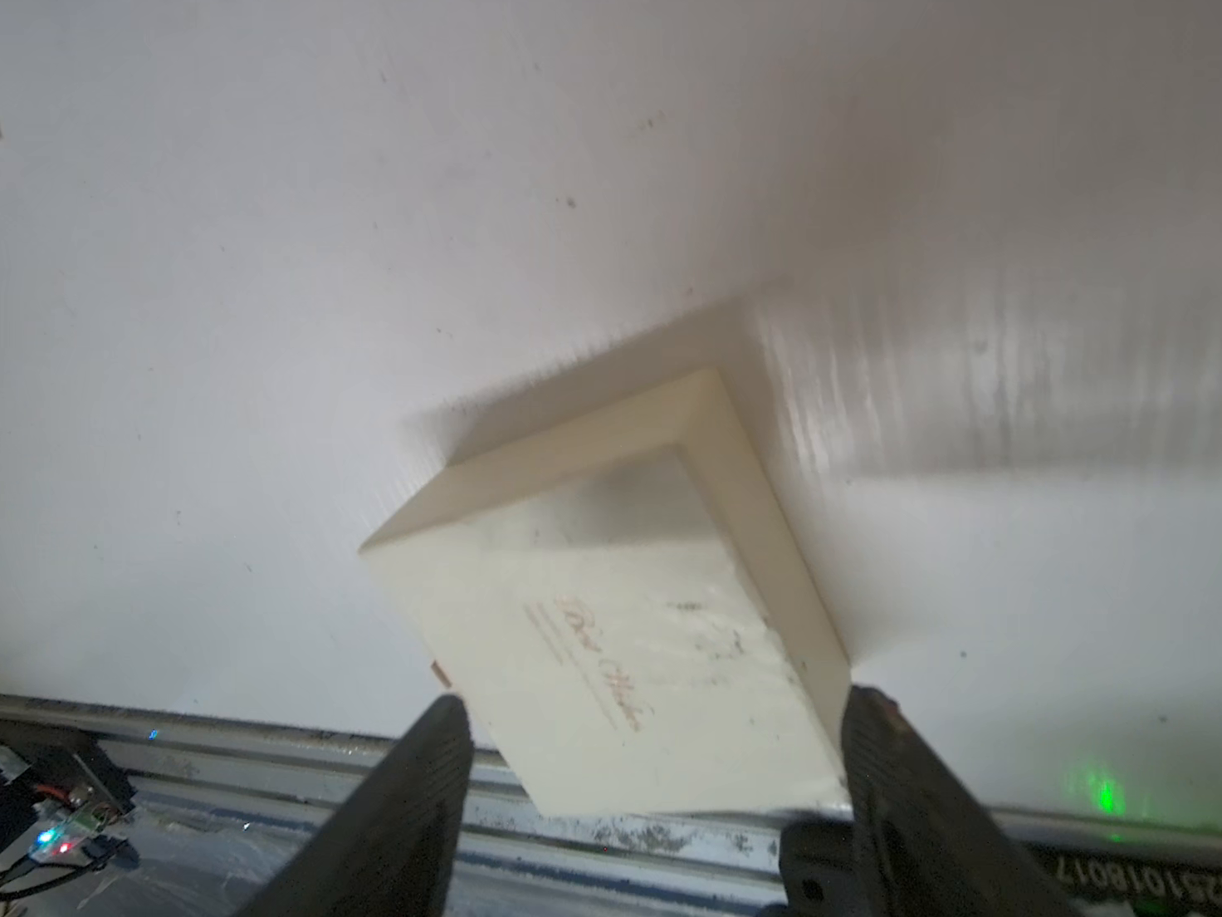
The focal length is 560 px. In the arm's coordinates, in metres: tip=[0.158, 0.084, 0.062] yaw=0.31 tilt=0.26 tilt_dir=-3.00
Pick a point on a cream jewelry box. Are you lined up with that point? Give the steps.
Cream jewelry box: at (595, 581)
Spot straight below the gripper: (672, 621)
Error right in the picture ≈ -0.017 m
Error up in the picture ≈ 0.006 m
Picture right, in the arm's axes = (cos(yaw), sin(yaw)) = (cos(0.31), sin(0.31)) = (0.952, 0.305)
Picture up, in the arm's axes = (-sin(yaw), cos(yaw)) = (-0.305, 0.952)
Move = error right * picture right + error up * picture up = -0.017 * (0.952, 0.305) + 0.006 * (-0.305, 0.952) = (-0.018, 0.001) m
Goal = tip + move = (0.158, 0.084) + (-0.018, 0.001) = (0.140, 0.085) m
Length of the move = sqrt((-0.018)^2 + 0.001^2) = 0.018 m
Lined up (within 0.02 m)? 0.018 < 0.02, so yes
